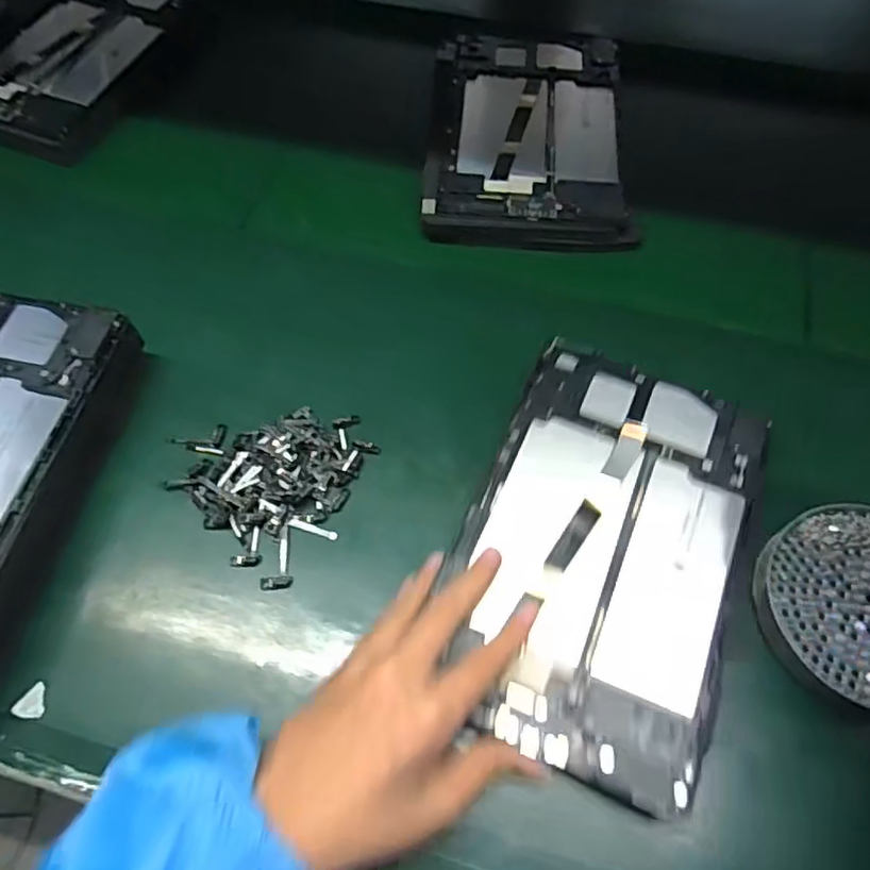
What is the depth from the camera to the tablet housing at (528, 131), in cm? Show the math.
Edge pixels: (420, 225), (634, 225)
Real span across the view: about 18.4 cm
Apparent span = 634 - 420 = 214 px
Focal length: about 660 px
Distance = focal length * real span / apparent span = 660 * 18.4 / 214 = 56.7 cm
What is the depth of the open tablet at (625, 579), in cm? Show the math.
Edge pixels: (672, 383), (537, 762)
Real span across the view: about 22.7 cm
Apparent span = sqrt((672 - 537)^2 + (762 - 383)^2) = 402 px
Distance = focal length * real span / apparent span = 660 * 22.7 / 402 = 37.3 cm
